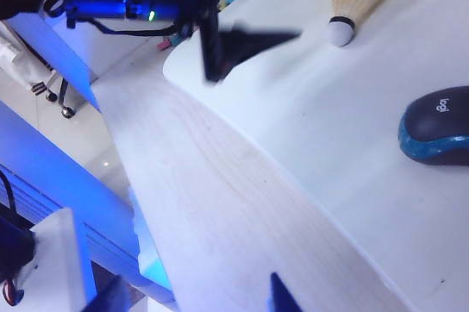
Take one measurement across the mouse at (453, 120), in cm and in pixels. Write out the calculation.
Real size ≈ 5.2 cm
Edge pixels: (453, 88), (453, 165)
Size in pixels = 165 − 88 = 77 px
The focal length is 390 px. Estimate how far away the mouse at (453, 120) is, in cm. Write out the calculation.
Depth = focal length × real size / size in pixels = 390 × 5.2 / 77 = 26.3 cm
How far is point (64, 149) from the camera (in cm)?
236.0
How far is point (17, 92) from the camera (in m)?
3.333
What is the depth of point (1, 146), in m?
0.744
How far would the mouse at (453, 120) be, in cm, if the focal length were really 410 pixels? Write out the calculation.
Depth = focal length × real size / size in pixels = 410 × 5.2 / 77 = 27.7 cm
